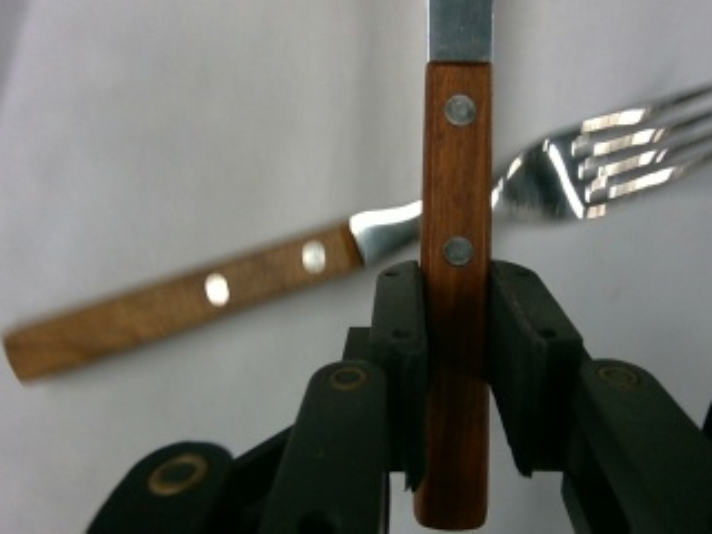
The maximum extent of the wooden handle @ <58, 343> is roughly 9.7 cm.
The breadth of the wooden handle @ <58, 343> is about 1.4 cm.
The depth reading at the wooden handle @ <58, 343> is 12.7 cm.
